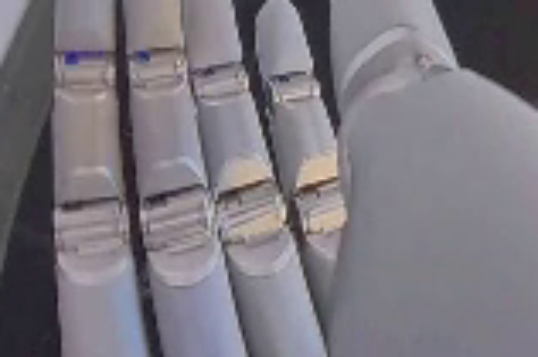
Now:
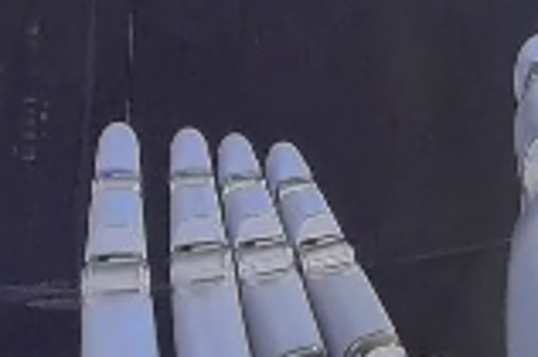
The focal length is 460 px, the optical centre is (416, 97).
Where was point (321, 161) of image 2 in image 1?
hidden
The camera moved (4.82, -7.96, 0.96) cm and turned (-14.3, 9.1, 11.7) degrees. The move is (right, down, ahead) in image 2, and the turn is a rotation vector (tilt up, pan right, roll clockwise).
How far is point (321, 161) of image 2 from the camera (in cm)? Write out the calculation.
Match in image 1: hidden, so can't triangulate
Depth by eye ≈ 78.5 cm
